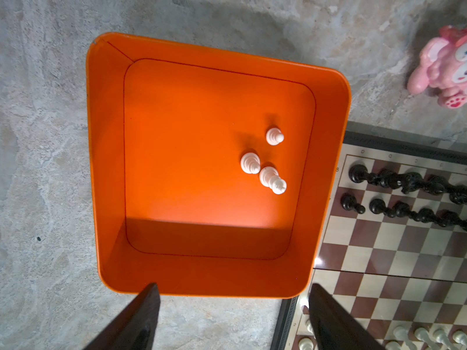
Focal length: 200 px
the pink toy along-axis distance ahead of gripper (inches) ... 4.9
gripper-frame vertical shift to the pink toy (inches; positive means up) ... +3.9
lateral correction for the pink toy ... right
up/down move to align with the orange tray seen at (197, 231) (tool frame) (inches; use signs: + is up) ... -2.2
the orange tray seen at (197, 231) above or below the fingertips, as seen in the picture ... above
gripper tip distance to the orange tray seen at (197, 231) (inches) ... 5.0
